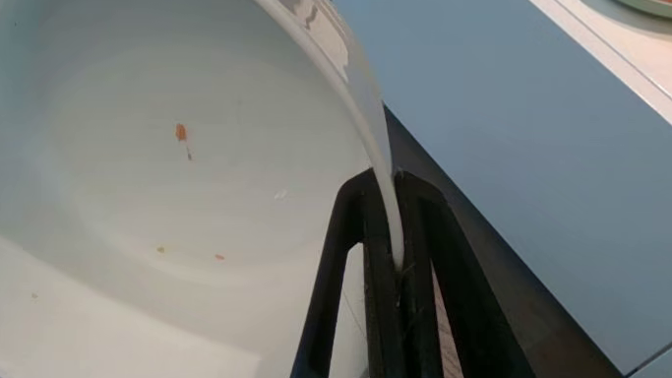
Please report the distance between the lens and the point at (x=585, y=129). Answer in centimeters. 54.5
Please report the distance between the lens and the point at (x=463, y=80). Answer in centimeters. 67.3
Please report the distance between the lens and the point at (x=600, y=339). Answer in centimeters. 67.9
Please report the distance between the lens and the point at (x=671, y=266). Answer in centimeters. 52.9
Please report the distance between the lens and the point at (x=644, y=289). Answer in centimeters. 57.4
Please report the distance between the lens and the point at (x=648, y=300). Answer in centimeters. 57.6
